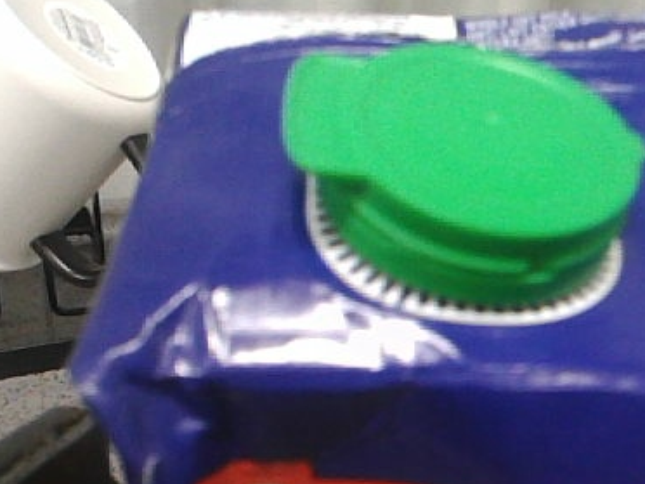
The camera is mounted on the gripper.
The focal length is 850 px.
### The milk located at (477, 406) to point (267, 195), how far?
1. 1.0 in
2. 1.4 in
1. 1.0 in

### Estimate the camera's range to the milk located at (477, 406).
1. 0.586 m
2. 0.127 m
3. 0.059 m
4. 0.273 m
3. 0.059 m

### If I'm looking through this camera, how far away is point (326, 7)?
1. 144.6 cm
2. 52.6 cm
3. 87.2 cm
2. 52.6 cm

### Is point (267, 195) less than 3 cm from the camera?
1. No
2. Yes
1. No

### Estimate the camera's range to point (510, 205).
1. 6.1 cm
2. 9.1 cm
1. 6.1 cm

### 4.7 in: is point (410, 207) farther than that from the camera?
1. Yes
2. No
2. No

